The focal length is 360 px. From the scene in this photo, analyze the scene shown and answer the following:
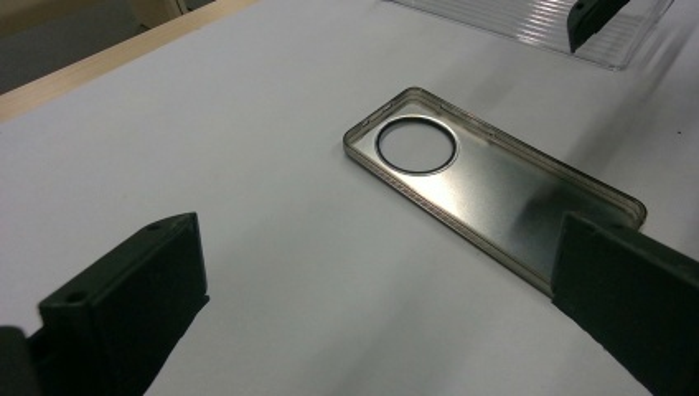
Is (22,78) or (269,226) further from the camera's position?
(22,78)

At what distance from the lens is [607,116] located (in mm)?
259

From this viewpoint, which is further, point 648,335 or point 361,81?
point 361,81

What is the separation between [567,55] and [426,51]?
122 millimetres

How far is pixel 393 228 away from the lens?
0.685 feet

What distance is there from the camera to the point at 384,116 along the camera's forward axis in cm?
27.0

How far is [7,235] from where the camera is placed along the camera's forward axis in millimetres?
220

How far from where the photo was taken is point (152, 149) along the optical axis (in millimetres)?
264

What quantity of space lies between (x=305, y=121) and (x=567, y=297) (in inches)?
8.91

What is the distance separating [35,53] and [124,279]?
2348mm

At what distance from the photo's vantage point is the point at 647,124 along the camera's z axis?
0.826 feet

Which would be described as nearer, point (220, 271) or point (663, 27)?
point (220, 271)

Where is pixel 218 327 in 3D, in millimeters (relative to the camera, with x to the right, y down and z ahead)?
(-65, 64, 177)

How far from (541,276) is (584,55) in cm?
22.6

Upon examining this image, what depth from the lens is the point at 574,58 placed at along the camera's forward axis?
30.7cm

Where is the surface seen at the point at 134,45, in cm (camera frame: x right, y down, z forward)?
(-24.8, -17.7, 41.0)

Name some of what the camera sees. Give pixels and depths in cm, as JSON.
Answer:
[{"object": "case", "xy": [495, 190], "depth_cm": 22.2}, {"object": "tray", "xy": [526, 25], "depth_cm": 33.5}]

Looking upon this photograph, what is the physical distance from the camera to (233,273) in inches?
7.70
